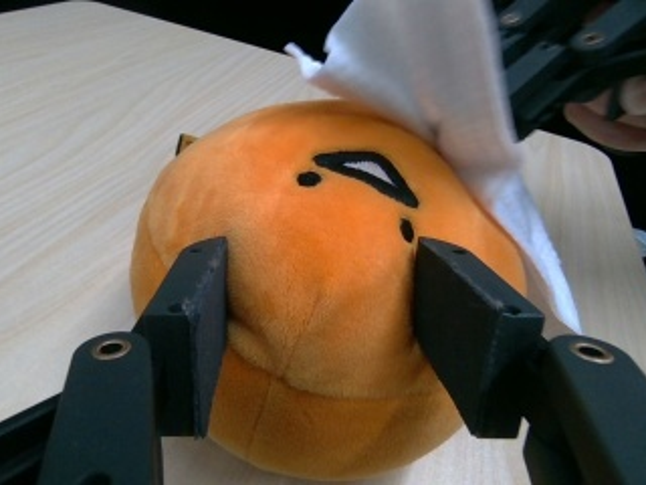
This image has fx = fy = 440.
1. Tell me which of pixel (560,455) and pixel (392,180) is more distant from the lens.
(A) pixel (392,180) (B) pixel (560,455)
A
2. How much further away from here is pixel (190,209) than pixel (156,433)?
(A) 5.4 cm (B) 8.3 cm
A
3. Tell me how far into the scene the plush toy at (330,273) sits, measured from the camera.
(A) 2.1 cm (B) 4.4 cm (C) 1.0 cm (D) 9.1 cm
D
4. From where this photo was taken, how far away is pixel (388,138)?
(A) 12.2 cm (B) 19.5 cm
A
